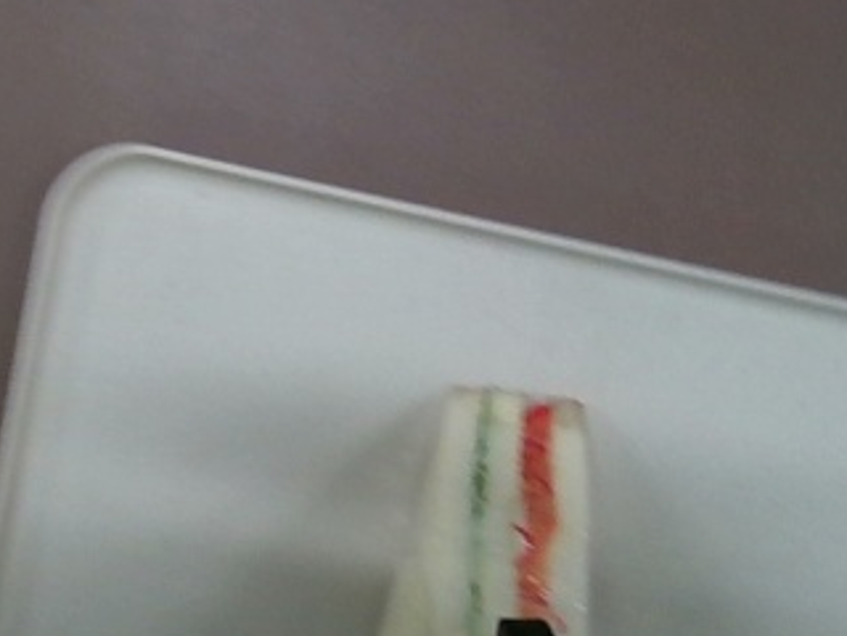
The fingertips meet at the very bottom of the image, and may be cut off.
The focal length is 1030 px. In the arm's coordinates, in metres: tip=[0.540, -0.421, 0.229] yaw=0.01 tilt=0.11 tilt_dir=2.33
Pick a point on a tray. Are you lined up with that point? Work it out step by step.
Tray: at (218, 422)
Going straight down, the gripper lands at: (288, 394)
Error right in the image ≈ -0.027 m
Error up in the image ≈ -0.011 m
Image right, in the arm's axes = (cos(yaw), sin(yaw)) = (cos(0.01), sin(0.01)) = (1.000, 0.010)
Image up, in the arm's axes = (-sin(yaw), cos(yaw)) = (-0.010, 1.000)
Move = error right × image right + error up × image up = -0.027 × (1.000, 0.010) + (-0.011) × (-0.010, 1.000) = (-0.027, -0.011) m
Goal = tip + move = (0.540, -0.421) + (-0.027, -0.011) = (0.513, -0.432) m
Length of the move = √((-0.027)² + (-0.011)²) = 0.029 m
Lined up (within 0.02 m)? 0.029 ≥ 0.02, so no
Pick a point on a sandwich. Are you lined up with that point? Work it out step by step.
Sandwich: at (490, 594)
Going straight down, the gripper lands at: (288, 394)
Error right in the image ≈ 0.067 m
Error up in the image ≈ -0.056 m
Image right, in the arm's axes = (cos(yaw), sin(yaw)) = (cos(0.01), sin(0.01)) = (1.000, 0.010)
Image up, in the arm's axes = (-sin(yaw), cos(yaw)) = (-0.010, 1.000)
Move = error right × image right + error up × image up = 0.067 × (1.000, 0.010) + (-0.056) × (-0.010, 1.000) = (0.068, -0.055) m
Goal = tip + move = (0.540, -0.421) + (0.068, -0.055) = (0.608, -0.476) m
Length of the move = √(0.068² + (-0.055)²) = 0.087 m
Lined up (within 0.02 m)? 0.087 ≥ 0.02, so no
